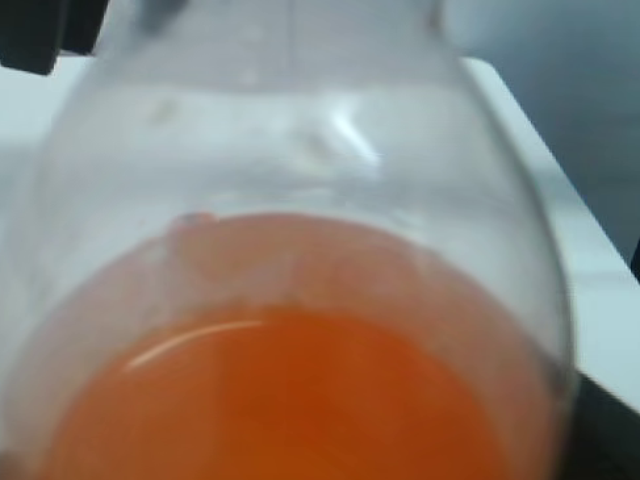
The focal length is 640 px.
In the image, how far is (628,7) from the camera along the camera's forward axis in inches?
21.85

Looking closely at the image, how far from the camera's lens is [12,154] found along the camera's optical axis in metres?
0.419

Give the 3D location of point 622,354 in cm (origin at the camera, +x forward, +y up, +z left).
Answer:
(29.3, -4.9, -13.2)

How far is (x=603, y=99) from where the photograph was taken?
607 millimetres

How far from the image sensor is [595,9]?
557mm

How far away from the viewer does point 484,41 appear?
574 mm

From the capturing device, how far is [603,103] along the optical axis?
0.610 meters

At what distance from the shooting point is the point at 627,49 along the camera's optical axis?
1.896 ft

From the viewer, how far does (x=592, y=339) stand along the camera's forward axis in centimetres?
30.1

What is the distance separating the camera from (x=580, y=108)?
0.612m
